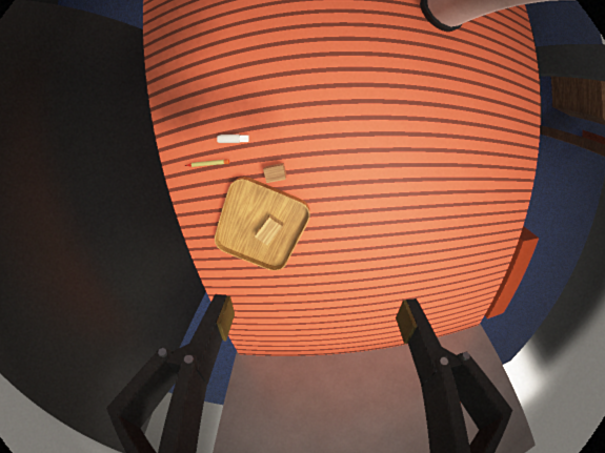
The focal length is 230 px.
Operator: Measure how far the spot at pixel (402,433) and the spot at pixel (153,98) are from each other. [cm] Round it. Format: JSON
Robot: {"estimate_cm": 99}
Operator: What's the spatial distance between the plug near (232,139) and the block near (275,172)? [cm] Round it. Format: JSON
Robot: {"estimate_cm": 10}
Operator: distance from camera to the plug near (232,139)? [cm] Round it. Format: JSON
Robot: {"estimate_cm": 36}
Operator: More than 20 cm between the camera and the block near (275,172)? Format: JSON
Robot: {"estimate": true}
